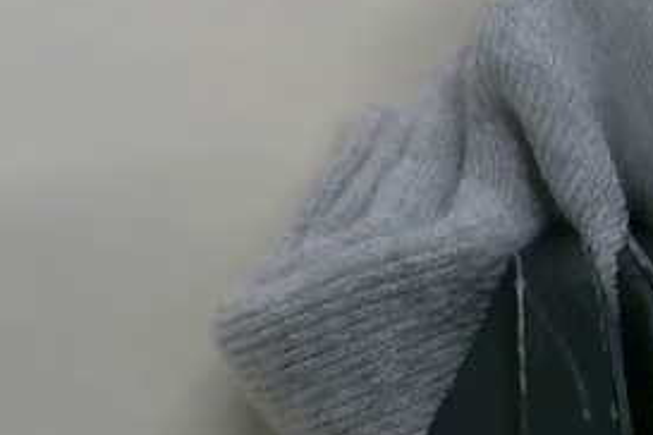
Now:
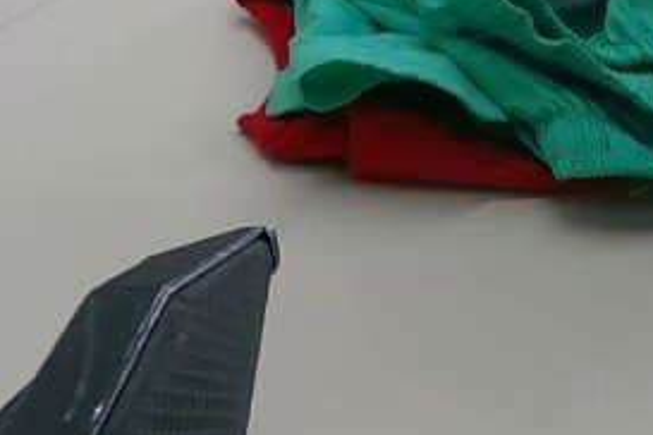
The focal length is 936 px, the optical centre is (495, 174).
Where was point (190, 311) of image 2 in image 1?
on the gripper
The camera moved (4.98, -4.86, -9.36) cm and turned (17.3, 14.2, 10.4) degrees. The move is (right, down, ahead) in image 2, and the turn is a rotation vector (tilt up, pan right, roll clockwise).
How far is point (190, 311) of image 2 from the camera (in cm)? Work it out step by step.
In image 1: it moves with the camera, so can't triangulate
Depth by eye ≈ 7.7 cm
